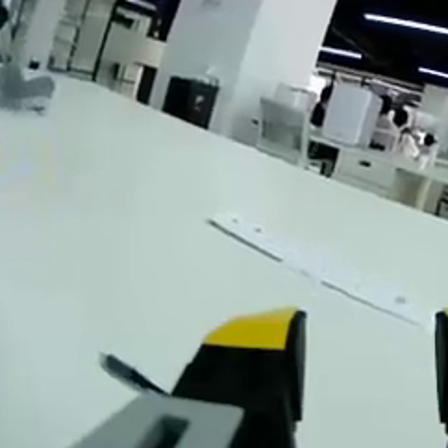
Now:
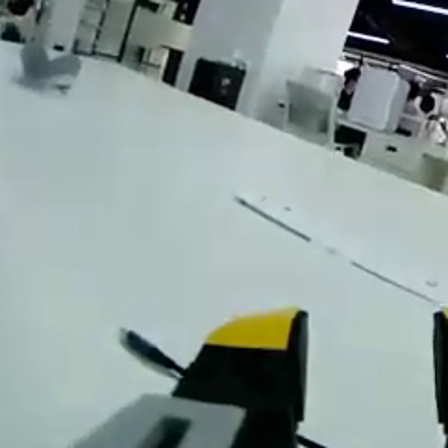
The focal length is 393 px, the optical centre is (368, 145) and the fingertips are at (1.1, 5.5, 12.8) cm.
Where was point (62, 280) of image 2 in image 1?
[42, 305]
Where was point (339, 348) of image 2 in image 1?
[320, 364]
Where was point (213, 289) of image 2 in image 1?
[187, 310]
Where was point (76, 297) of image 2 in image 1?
[57, 321]
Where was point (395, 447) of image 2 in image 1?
out of view
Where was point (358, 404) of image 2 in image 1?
[337, 421]
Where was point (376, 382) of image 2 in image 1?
[351, 399]
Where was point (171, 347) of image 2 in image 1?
[149, 370]
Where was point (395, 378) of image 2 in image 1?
[369, 395]
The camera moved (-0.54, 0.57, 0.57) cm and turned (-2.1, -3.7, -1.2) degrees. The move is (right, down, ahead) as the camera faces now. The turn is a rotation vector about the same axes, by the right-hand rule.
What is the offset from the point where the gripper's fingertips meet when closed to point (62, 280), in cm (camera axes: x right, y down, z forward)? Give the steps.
Same point in image 1: (42, 305)
Lens distortion: too large to triangulate
Depth by eye ≈ 18.7 cm
Right of the camera ≈ -20.1 cm
Down from the camera ≈ 8.9 cm
From the fingertips = (right, down, depth) − fingertips = (-20.1, 8.9, 18.7) − (1.1, 5.5, 12.8) = (-21.2, 3.4, 5.9) cm
Between the fingers? no
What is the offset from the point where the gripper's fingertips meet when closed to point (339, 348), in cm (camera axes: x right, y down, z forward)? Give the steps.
Same point in image 1: (320, 364)
Lens distortion: too large to triangulate
Depth by eye ≈ 24.5 cm
Right of the camera ≈ -2.0 cm
Down from the camera ≈ 14.1 cm
From the fingertips = (right, down, depth) − fingertips = (-2.0, 14.1, 24.5) − (1.1, 5.5, 12.8) = (-3.1, 8.6, 11.7) cm
Between the fingers? no
